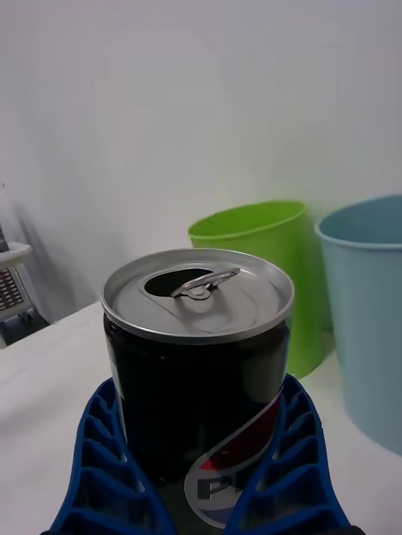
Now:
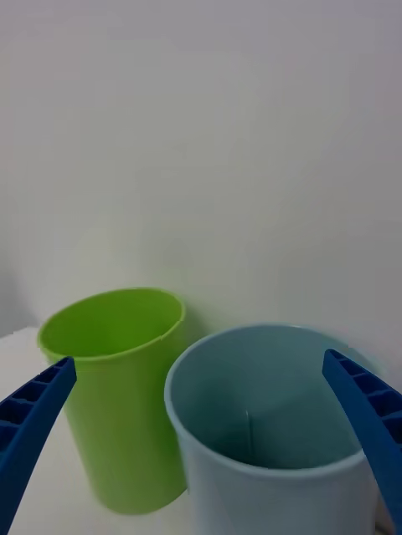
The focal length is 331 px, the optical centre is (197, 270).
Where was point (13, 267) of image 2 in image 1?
[123, 228]
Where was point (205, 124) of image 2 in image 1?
[321, 24]
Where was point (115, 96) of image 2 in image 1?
[229, 28]
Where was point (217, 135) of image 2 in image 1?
[333, 30]
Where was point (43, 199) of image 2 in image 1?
[155, 150]
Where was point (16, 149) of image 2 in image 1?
[128, 112]
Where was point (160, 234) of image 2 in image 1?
[275, 146]
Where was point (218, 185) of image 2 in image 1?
[334, 79]
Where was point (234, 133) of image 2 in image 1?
[352, 22]
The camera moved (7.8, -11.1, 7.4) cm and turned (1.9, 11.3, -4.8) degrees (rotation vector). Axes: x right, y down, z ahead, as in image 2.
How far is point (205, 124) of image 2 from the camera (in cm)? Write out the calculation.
Same point in image 1: (321, 24)
Lens distortion: too large to triangulate
Depth ~ 32.0 cm
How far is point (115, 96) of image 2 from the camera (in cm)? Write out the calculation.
Same point in image 1: (229, 28)
Lens distortion: too large to triangulate
Depth ~ 38.7 cm
